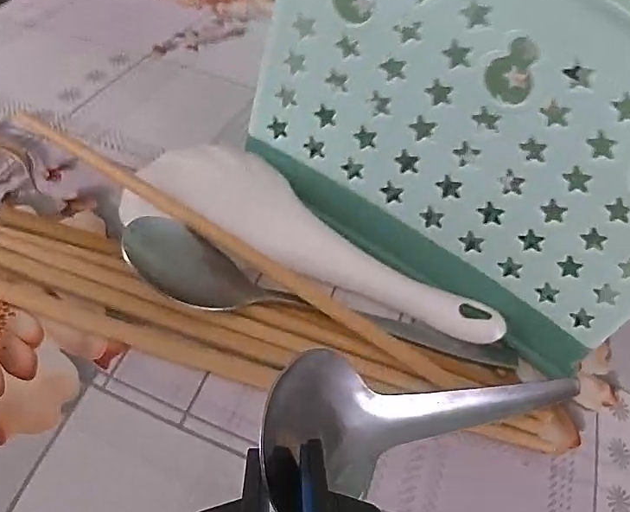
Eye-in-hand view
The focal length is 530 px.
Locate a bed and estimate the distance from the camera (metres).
no bed visible
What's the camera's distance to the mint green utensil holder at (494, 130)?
~0.180 metres
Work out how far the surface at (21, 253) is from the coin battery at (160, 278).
no coin battery visible
